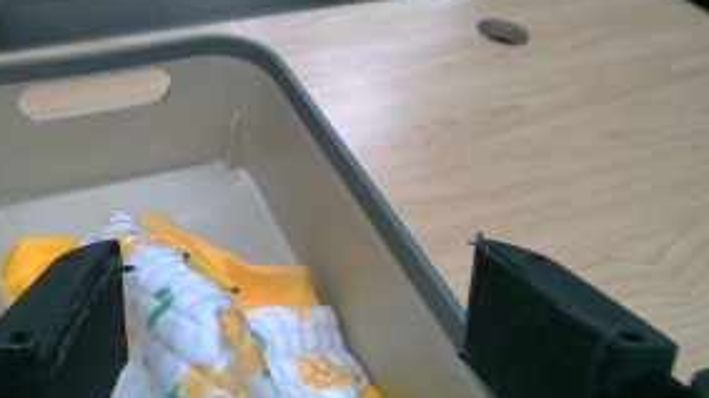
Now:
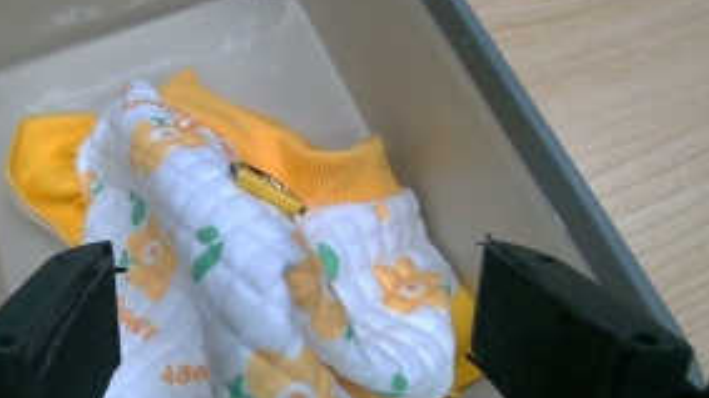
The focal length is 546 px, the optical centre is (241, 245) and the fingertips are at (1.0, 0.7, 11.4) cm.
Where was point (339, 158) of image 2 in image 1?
[272, 272]
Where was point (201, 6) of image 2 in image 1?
[173, 172]
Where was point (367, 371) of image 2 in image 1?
out of view
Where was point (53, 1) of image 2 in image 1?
[58, 156]
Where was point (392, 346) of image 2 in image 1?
out of view
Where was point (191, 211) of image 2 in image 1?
[152, 281]
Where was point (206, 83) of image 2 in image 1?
[172, 221]
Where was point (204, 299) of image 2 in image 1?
[155, 338]
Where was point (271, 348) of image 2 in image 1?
[202, 362]
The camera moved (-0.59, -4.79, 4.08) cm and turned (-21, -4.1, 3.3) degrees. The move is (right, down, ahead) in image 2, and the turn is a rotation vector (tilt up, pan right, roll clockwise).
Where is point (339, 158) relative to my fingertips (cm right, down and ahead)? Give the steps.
Match in image 1: (272, 272)
Lens distortion: small
Corrected for the turn = (272, 272) rotated by (21, 4.1, -3.3) degrees = (310, 62)
Parallax in y = 62 − 158 = -96 px
Pixels from centre = 62 − 245 = -183 px
Depth = (focal length × move down − pixels from centre × move ahead) / parallax = (546 × (-4.79) − (-183) × 4.08) / (-96) = (-2615.34 − (-746.64)) / (-96) = -1868.7 / (-96) = 19.5 cm
Right of the camera = (x − centre x) × depth / focal length = (339 − 241) × 19.5 / 546 = 3.5 cm
Down from the camera = (y − centre y) × depth / focal length = (158 − 245) × 19.5 / 546 = -3.1 cm
From the fingertips = (right, down, depth) − fingertips = (3.5, -3.1, 19.5) − (1.0, 0.7, 11.4) = (2.5, -3.8, 8.1) cm
Would closing now pinch that exact spot? no
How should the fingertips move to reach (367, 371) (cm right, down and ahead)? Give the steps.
Match in image 1: out of view, so can't triangulate
Estimated depth ≈ 14.5 cm
Right of the camera = (x − centre x) × depth / focal length = (367 − 241) × 14.5 / 546 = 3.3 cm
Down from the camera = (y − centre y) × depth / focal length = (371 − 245) × 14.5 / 546 = 3.3 cm
From the fingertips = (right, down, depth) − fingertips = (3.3, 3.3, 14.5) − (1.0, 0.7, 11.4) = (2.3, 2.6, 3.1) cm
Would closing now pinch that exact spot? no
